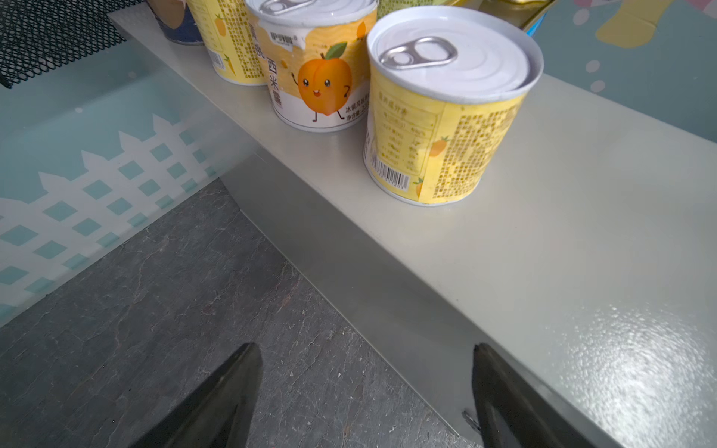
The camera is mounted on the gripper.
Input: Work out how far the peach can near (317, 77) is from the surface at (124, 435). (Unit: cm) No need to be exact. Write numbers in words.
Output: Fifty-three centimetres.
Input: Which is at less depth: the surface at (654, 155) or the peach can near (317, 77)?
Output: The peach can near (317, 77).
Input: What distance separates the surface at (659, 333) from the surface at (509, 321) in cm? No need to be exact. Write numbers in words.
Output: Six centimetres.
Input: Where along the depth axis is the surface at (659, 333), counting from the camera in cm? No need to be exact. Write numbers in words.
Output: Eleven centimetres.
